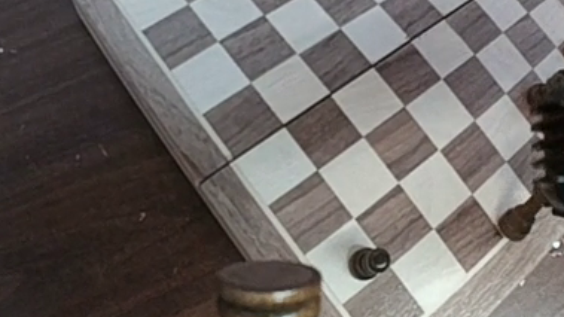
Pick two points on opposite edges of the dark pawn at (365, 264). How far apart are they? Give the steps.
Physical span ≈ 1.8 cm
Opposite edges: (350, 264), (389, 264)
Span in pixels = 389 - 350 = 39 px
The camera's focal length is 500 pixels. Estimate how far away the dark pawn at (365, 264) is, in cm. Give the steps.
Depth = focal length × physical span / span in pixels = 500 × 1.8 / 39 = 23.1 cm
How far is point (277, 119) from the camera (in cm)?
25.4
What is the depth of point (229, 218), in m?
0.235
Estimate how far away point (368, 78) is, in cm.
26.7
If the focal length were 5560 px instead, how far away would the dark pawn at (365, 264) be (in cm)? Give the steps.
Depth = focal length × physical span / span in pixels = 5560 × 1.8 / 39 = 256.6 cm
